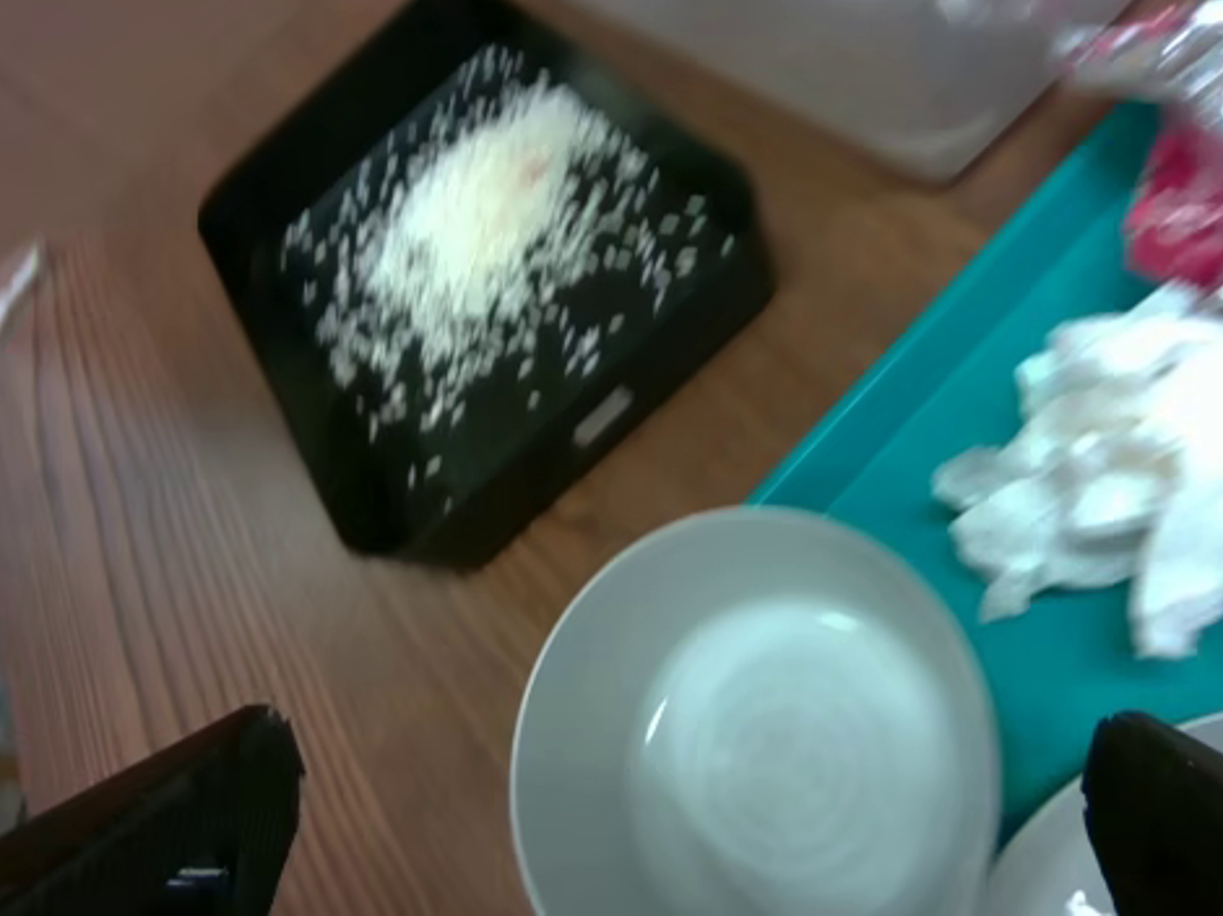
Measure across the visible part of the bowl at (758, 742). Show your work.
Physical size ~ 11.7 cm
Edge pixels: (521, 711), (990, 711)
Size in the image = 990 - 521 = 469 px
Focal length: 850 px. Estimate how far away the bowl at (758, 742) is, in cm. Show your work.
Distance from the camera = focal length * physical size / size in the image = 850 * 11.7 / 469 = 21.2 cm
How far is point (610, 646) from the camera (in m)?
0.235
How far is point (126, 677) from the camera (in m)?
0.361
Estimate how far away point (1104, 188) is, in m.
0.263
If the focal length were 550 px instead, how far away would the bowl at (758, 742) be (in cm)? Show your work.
Distance from the camera = focal length * physical size / size in the image = 550 * 11.7 / 469 = 13.7 cm
